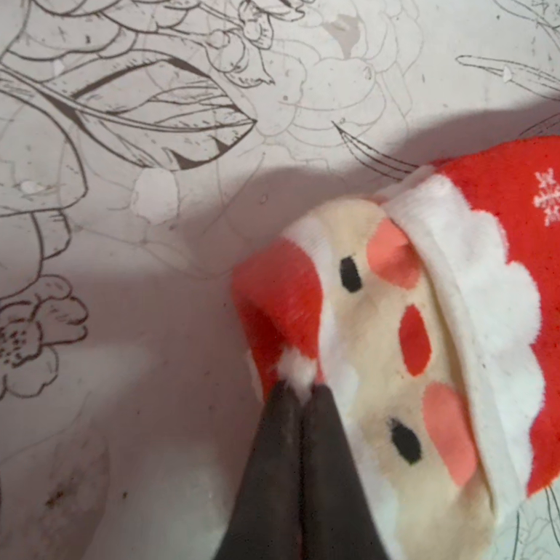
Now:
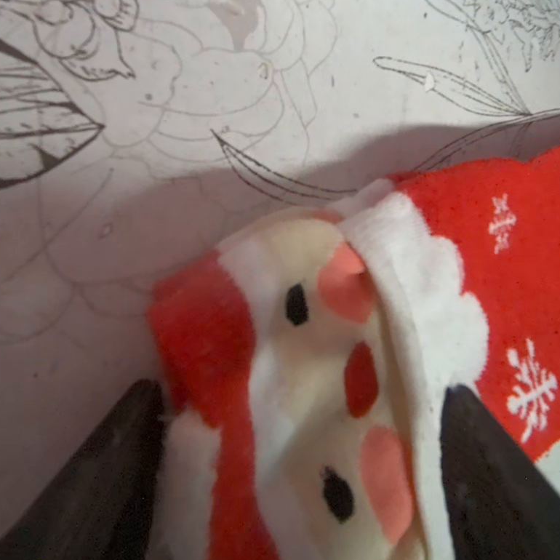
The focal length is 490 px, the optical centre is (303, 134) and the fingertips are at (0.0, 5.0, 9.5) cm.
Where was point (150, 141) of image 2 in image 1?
[288, 131]
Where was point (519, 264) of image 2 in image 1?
out of view
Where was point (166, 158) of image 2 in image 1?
[301, 144]
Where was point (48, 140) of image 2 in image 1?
[220, 132]
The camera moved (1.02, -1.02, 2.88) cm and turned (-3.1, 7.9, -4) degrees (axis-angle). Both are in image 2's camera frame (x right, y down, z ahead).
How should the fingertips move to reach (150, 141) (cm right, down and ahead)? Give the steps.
In image 1: (288, 131)
Lens distortion: small
With the camera's turn undone = (288, 131) rotated by (3.1, -7.9, 4) degrees = (221, 101)
Disparity in x = 221 - 150 = 71 px
Pixels from centre = 221 - 303 = -82 px
Depth = (focal length * move right - pixels from centre * move ahead) / disparity = (490 * 1.02 - (-82) * 2.88) / 71 = (499.8 - (-236.16)) / 71 = 735.96 / 71 = 10.4 cm
Right of the camera = (x - centre x) * depth / focal length = (150 - 303) * 10.4 / 490 = -3.2 cm
Down from the camera = (y - centre y) * depth / focal length = (141 - 134) * 10.4 / 490 = 0.1 cm
From the fingertips = (right, down, depth) - fingertips = (-3.2, 0.1, 10.4) - (0.0, 5.0, 9.5) = (-3.2, -4.9, 0.9) cm
Between the fingers? no
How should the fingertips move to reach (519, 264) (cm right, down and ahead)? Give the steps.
In image 1: out of view, so can't triangulate
Depth by eye ~ 13.7 cm
Right of the camera ~ 6.1 cm
Down from the camera ~ 3.4 cm
From the fingertips = (right, down, depth) - fingertips = (6.1, 3.4, 13.7) - (0.0, 5.0, 9.5) = (6.1, -1.6, 4.2) cm
Between the fingers? no
